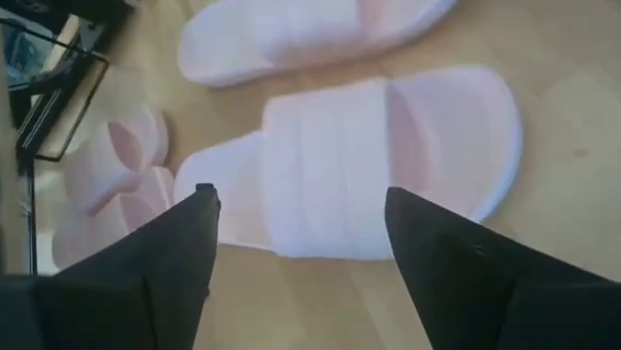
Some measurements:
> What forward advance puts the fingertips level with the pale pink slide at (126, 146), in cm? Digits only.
26.3
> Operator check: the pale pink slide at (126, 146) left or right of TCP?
left
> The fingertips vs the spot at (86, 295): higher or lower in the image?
higher
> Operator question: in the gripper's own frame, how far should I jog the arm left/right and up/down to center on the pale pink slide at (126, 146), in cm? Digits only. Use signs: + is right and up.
(-16.7, -7.5)
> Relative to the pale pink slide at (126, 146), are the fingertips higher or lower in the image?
lower
